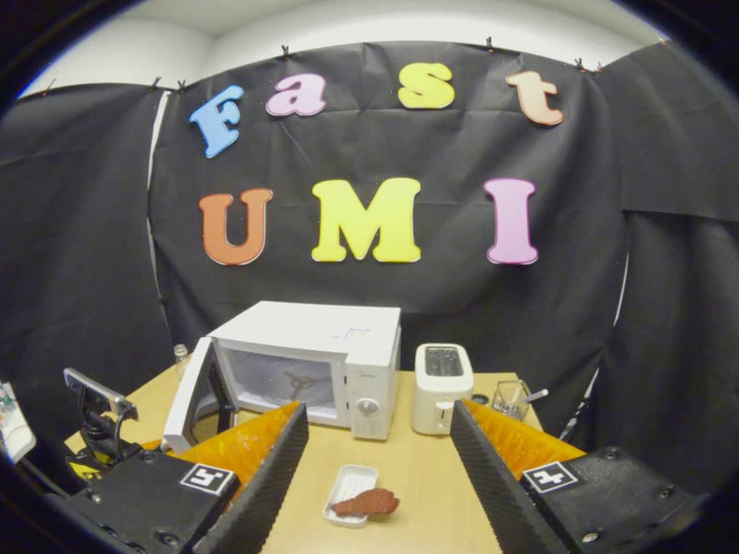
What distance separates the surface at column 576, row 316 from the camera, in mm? 779 millimeters
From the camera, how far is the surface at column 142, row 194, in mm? 868 millimeters
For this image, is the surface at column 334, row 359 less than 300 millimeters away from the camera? No
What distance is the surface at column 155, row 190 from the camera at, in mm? 946 millimeters
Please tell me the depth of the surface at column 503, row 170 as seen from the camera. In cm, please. 78.7 centimeters
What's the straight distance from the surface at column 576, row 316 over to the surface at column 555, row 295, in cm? 12.6 centimeters
